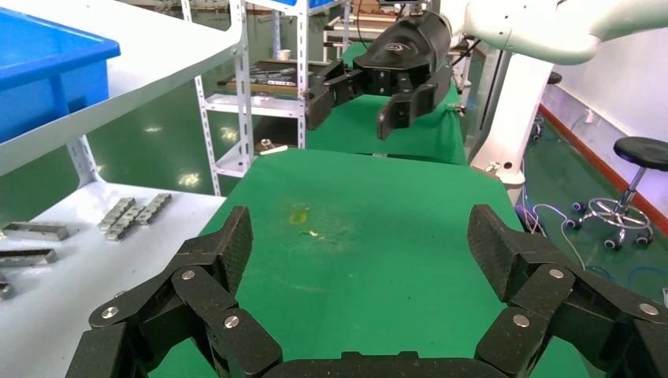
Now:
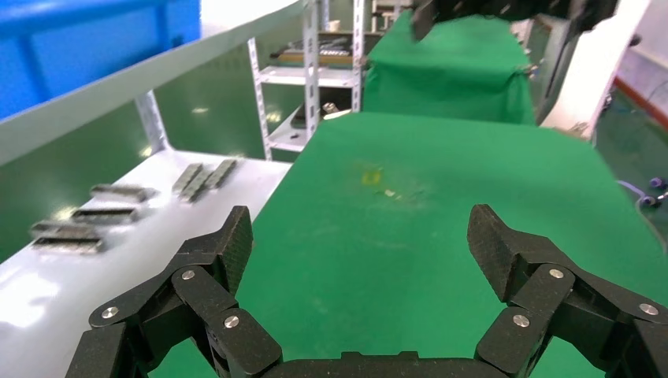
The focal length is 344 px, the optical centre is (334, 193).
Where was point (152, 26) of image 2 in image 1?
[46, 95]
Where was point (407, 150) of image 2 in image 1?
[336, 189]
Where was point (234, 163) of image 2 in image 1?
[169, 197]
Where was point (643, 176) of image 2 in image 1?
[569, 200]
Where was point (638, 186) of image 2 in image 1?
[562, 210]
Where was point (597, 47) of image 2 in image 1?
[521, 86]
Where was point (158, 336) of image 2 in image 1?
on the gripper
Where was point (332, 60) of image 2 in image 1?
[279, 90]
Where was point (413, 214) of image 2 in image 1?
[333, 255]
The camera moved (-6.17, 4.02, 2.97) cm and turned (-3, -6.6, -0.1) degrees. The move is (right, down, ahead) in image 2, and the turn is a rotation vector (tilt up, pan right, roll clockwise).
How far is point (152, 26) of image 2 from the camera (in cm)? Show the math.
In image 1: (46, 95)
Lens distortion: small
With the camera's turn undone = (46, 95) rotated by (3, 6.6, 0.1) degrees = (104, 84)
Shift in y = 84 - 26 = 58 px
Pixels from centre = 84 - 193 = -109 px
Depth = (focal length · move down - pixels from centre · move ahead) / shift = (344 · 4.02 - (-109) · 2.97) / 58 = (1382.88 - (-323.73)) / 58 = 1706.61 / 58 = 29.4 cm
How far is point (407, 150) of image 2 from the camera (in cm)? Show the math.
In image 1: (336, 189)
Lens distortion: small
With the camera's turn undone = (336, 189) rotated by (3, 6.6, 0.1) degrees = (376, 171)
Shift in x = 376 - 407 = -31 px
Pixels from centre = 376 - 334 = 42 px
Depth = (focal length · move right - pixels from centre · move ahead) / shift = (344 · (-6.17) - 42 · 2.97) / (-31) = (-2122.48 - 124.74) / (-31) = -2247.22 / (-31) = 72.5 cm
